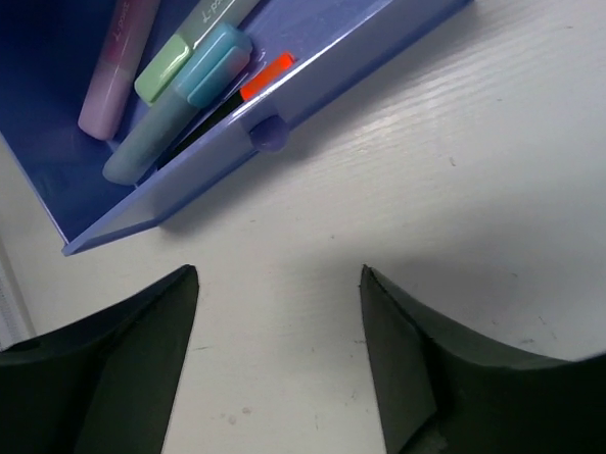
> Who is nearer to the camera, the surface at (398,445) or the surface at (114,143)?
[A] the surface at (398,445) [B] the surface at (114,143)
A
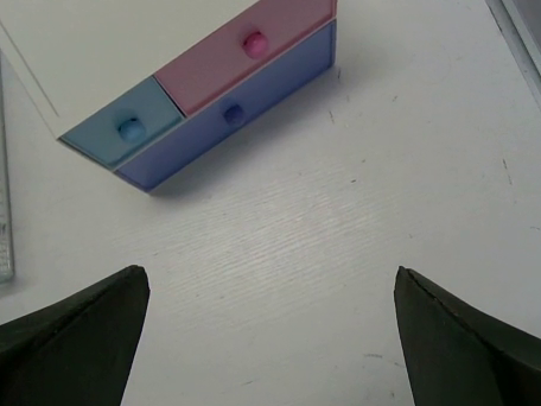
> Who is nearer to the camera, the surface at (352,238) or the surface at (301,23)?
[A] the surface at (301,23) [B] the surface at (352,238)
A
